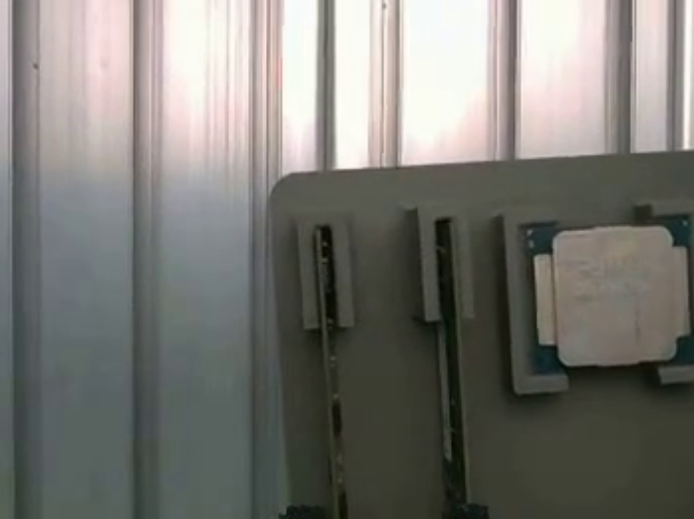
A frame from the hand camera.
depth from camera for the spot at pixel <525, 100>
roughly 26.5 cm
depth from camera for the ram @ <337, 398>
roughly 24.9 cm
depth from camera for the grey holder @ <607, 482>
roughly 25.6 cm
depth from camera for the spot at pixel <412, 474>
roughly 25.3 cm
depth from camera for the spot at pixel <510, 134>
roughly 26.5 cm
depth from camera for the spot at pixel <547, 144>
roughly 26.5 cm
